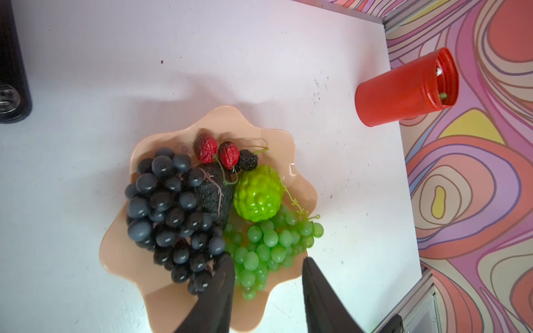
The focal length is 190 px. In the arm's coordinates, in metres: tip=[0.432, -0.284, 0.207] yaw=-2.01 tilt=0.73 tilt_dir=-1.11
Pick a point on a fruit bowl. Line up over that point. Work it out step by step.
Fruit bowl: pixel (126, 260)
Where the gripper would land: (208, 222)
Offset right in the picture ≈ -0.073 m
Offset up in the picture ≈ -0.029 m
Picture right, in the arm's axes = (cos(yaw), sin(yaw)) = (cos(-2.01), sin(-2.01)) = (-0.425, -0.905)
Picture up, in the arm's axes = (-sin(yaw), cos(yaw)) = (0.905, -0.425)
Move = offset right × picture right + offset up × picture up = -0.073 × (-0.425, -0.905) + (-0.029) × (0.905, -0.425) = (0.005, 0.078) m
Target = tip + move = (0.432, -0.284) + (0.005, 0.078) = (0.437, -0.206) m
Distance to move = √(0.005² + 0.078²) = 0.078 m
Lined up before moving (within 0.02 m)? 0.078 ≥ 0.02, so no
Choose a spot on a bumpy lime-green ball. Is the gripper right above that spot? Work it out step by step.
Bumpy lime-green ball: pixel (258, 193)
Where the gripper would land: (208, 222)
Offset right in the picture ≈ 0.056 m
Offset up in the picture ≈ 0.030 m
Picture right, in the arm's axes = (cos(yaw), sin(yaw)) = (cos(-2.01), sin(-2.01)) = (-0.425, -0.905)
Picture up, in the arm's axes = (-sin(yaw), cos(yaw)) = (0.905, -0.425)
Move = offset right × picture right + offset up × picture up = 0.056 × (-0.425, -0.905) + 0.030 × (0.905, -0.425) = (0.003, -0.063) m
Target = tip + move = (0.432, -0.284) + (0.003, -0.063) = (0.435, -0.347) m
Distance to move = √(0.003² + (-0.063)²) = 0.063 m
Lined up (within 0.02 m)? 0.063 ≥ 0.02, so no
